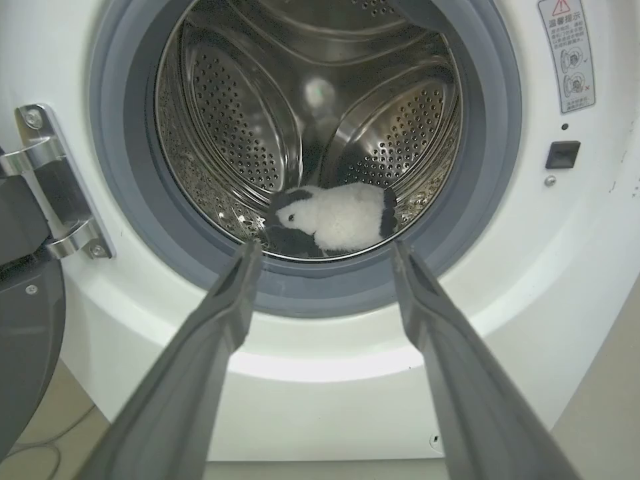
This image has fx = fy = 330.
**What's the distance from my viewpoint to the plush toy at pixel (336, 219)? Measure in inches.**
20.4 inches

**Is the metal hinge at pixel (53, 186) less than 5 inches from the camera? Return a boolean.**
false

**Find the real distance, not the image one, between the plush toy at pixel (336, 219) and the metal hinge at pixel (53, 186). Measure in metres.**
0.348 metres

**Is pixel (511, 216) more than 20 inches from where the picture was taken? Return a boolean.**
false

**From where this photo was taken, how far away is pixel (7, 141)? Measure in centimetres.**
25.2 centimetres

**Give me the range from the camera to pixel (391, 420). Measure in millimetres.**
425 millimetres

